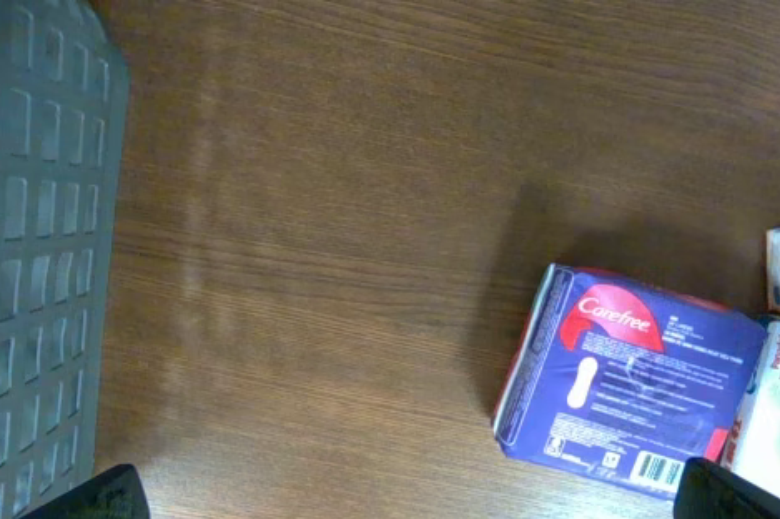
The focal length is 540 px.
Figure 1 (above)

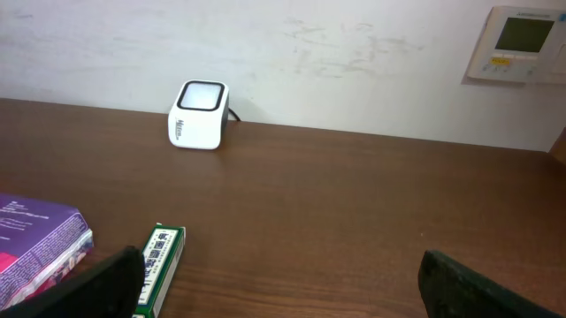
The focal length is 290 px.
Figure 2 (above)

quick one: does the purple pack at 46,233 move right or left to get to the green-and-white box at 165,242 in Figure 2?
right
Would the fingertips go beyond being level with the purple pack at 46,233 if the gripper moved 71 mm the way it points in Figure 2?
nope
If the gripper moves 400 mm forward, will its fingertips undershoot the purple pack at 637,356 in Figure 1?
nope
